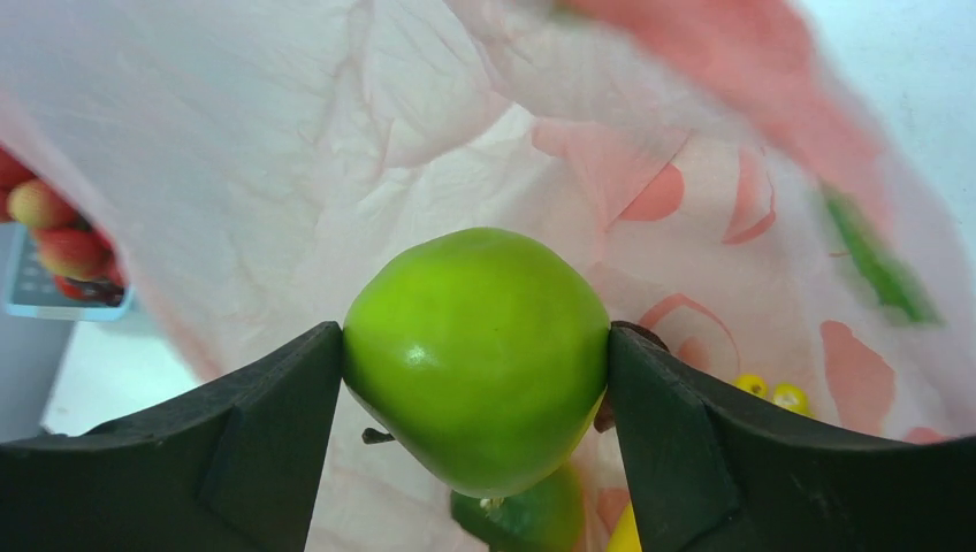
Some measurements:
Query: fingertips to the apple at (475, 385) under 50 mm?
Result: yes
